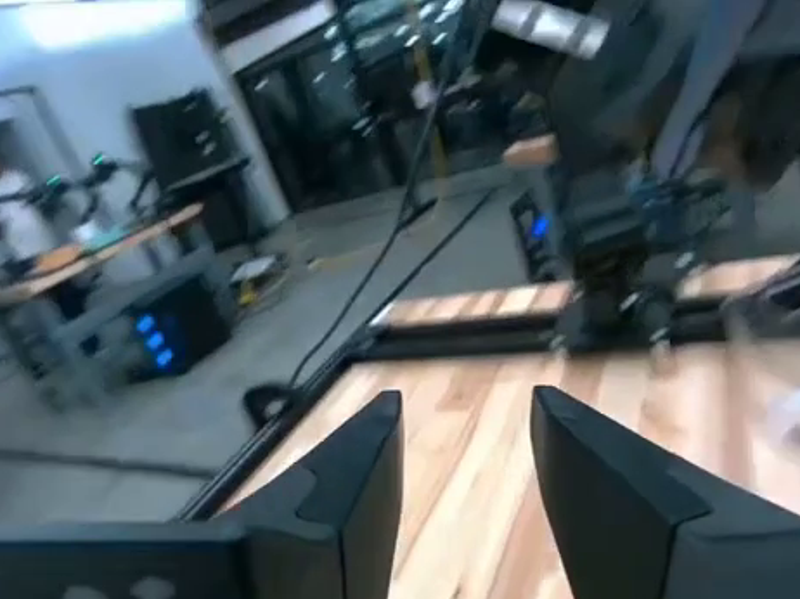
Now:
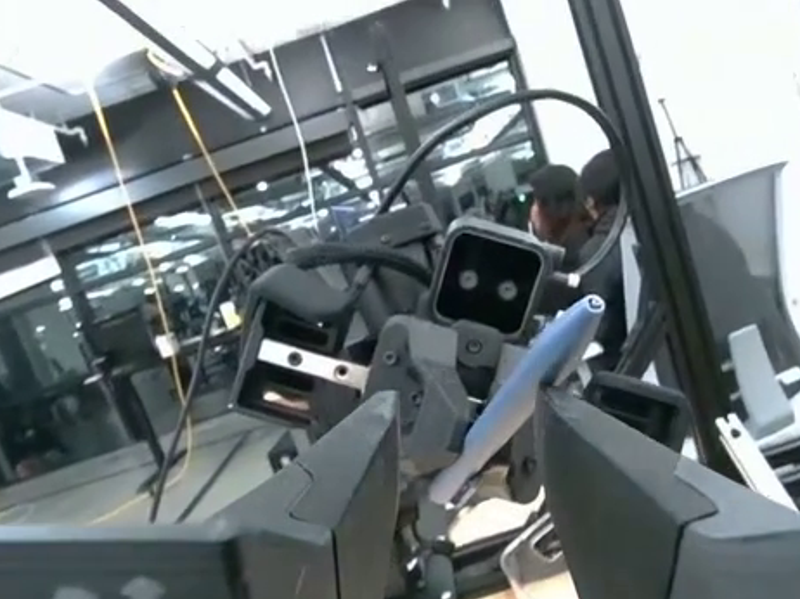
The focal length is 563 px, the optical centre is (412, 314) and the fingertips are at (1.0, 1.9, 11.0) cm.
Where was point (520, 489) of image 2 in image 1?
[764, 171]
